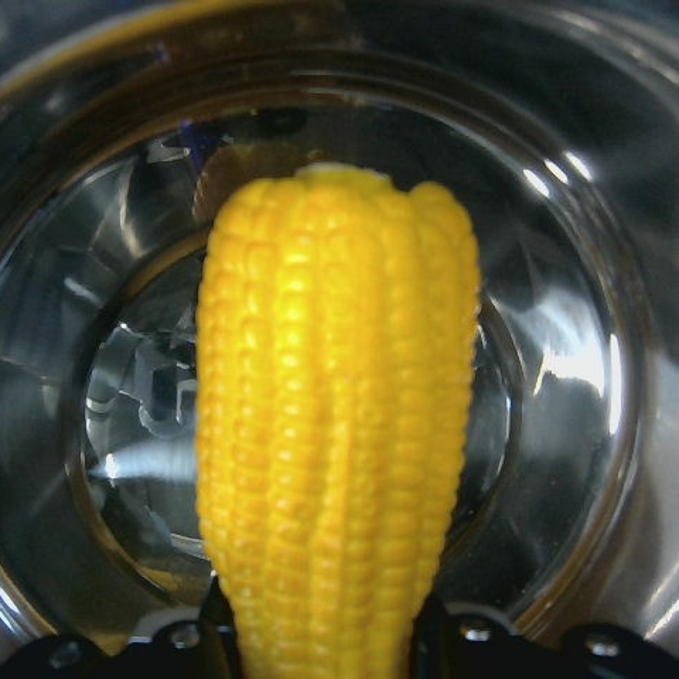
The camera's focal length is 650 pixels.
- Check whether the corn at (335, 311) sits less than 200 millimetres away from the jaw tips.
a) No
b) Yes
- b)
